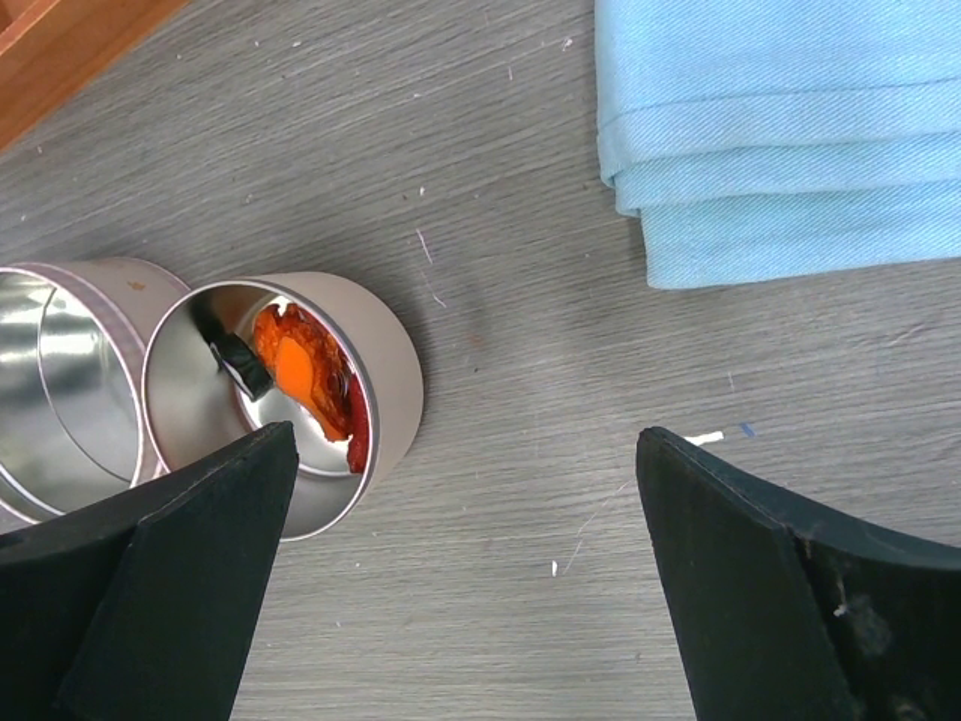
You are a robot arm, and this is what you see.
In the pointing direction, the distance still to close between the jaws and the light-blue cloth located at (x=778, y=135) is 10 centimeters.
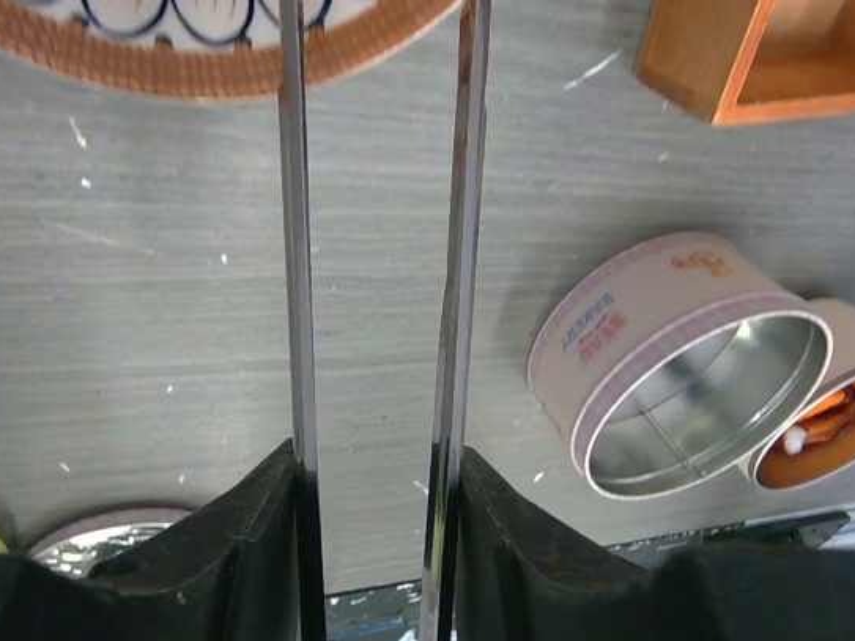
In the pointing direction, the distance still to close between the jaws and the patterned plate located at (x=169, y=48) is 9 centimeters.
